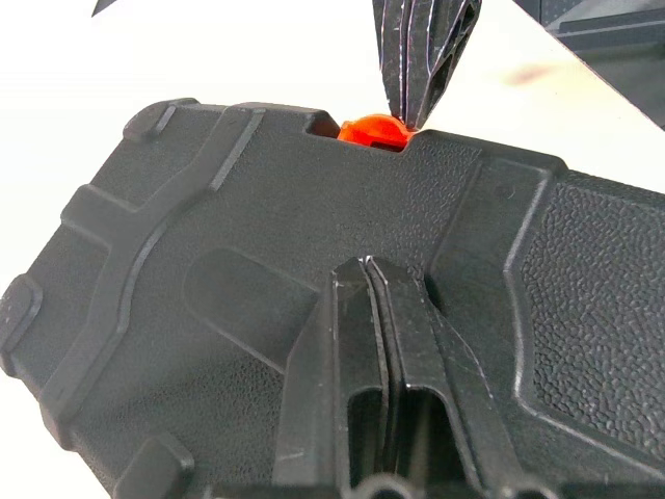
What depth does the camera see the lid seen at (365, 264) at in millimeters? 93mm
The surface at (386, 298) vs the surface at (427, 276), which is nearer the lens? The surface at (386, 298)
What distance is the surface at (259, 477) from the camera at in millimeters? 93mm
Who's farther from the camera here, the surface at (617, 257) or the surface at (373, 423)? The surface at (617, 257)
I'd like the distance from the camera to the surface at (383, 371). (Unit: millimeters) 61mm
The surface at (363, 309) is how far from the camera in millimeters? 71mm
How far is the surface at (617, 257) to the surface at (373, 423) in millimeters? 70mm
